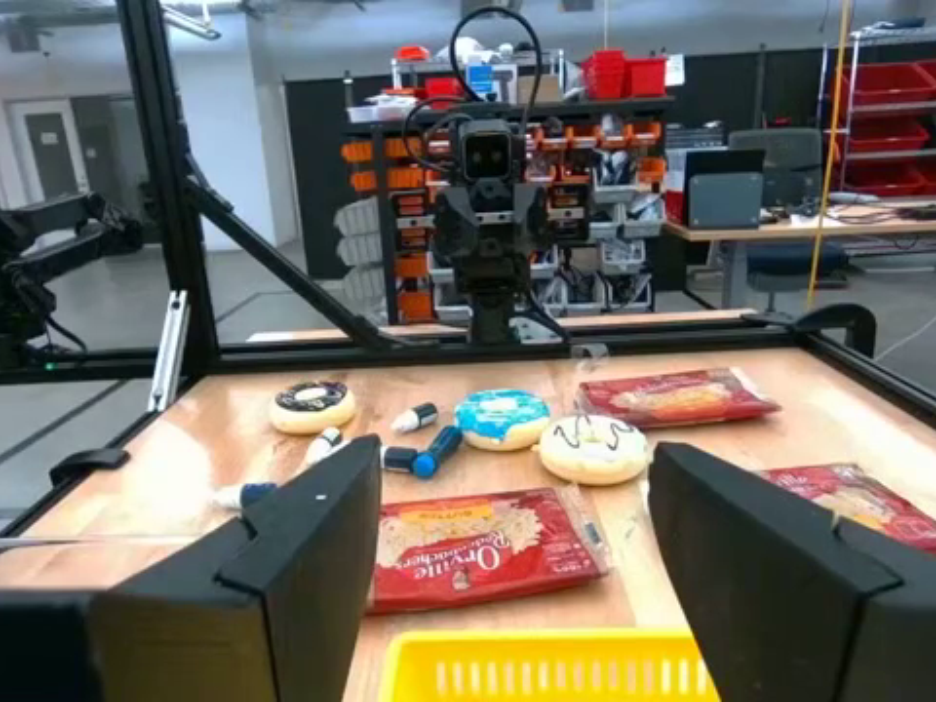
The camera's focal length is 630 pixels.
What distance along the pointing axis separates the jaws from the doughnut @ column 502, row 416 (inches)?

15.5in

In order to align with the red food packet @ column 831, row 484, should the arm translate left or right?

right

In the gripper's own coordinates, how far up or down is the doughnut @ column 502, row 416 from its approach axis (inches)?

7.2in down

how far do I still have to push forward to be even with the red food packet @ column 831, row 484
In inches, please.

10.7in

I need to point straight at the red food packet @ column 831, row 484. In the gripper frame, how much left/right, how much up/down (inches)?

9.7in to the right, then 6.9in down

